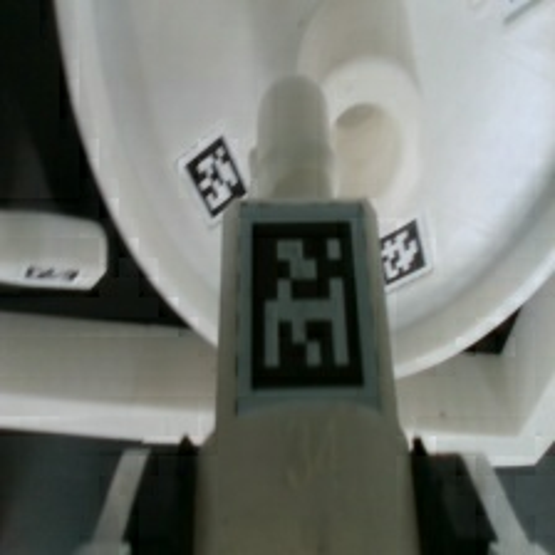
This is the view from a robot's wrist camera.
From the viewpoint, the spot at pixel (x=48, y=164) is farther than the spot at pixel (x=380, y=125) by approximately 3 cm.
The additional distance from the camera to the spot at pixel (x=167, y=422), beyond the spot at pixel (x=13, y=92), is 5 cm.
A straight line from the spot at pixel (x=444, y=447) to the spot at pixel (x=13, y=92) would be 22 cm long.
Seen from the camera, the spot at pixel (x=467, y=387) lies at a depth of 22 cm.
